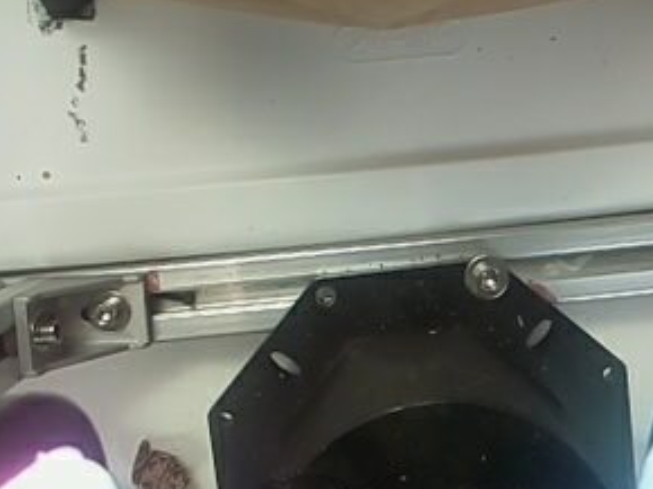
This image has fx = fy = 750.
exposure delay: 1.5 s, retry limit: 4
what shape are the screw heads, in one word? round
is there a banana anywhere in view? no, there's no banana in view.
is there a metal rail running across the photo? yes, there is
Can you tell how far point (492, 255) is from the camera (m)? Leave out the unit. 0.286
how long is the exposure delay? 1.5 s
